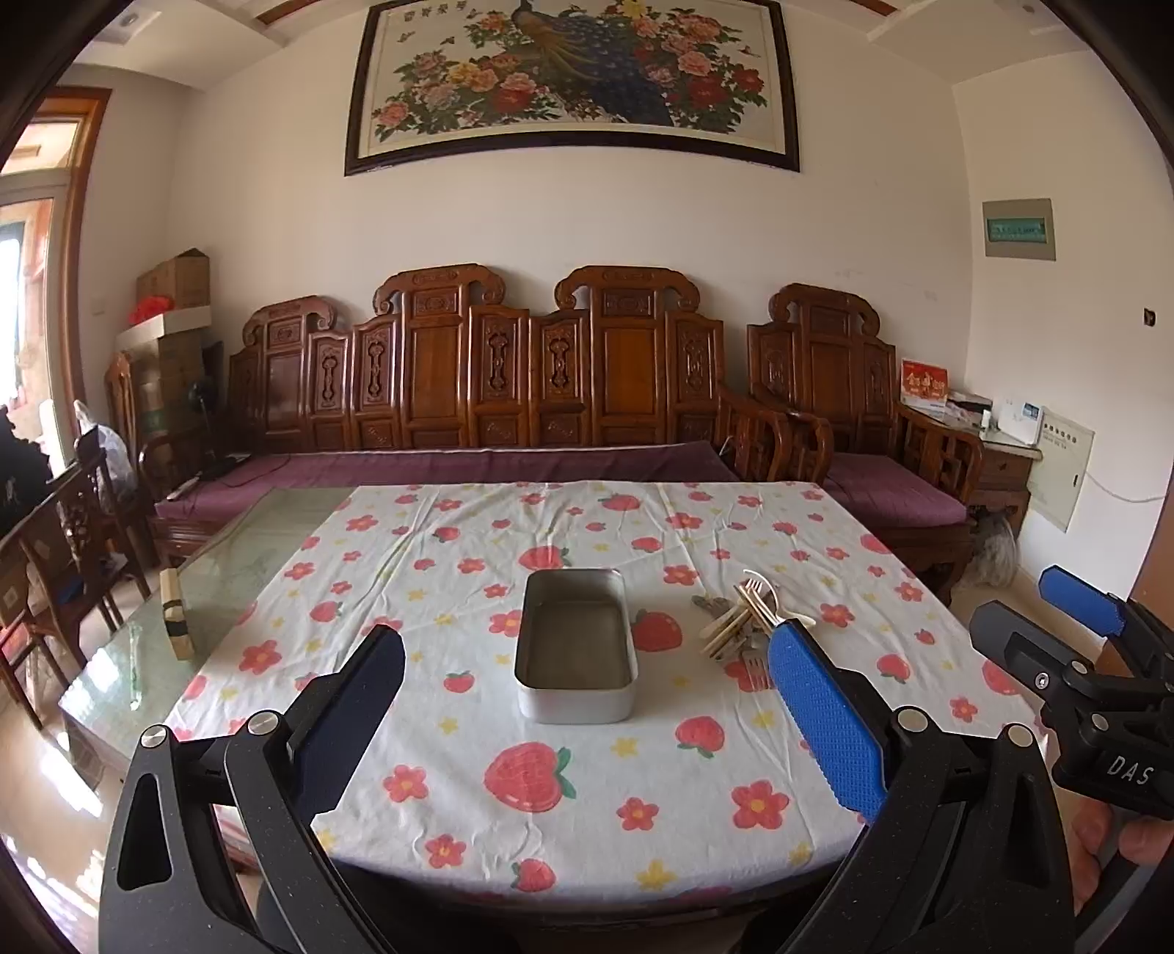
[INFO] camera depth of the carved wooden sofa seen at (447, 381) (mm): 1551
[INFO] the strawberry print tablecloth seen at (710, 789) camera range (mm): 337
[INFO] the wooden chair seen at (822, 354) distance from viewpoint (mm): 1524
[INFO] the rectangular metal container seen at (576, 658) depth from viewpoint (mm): 502
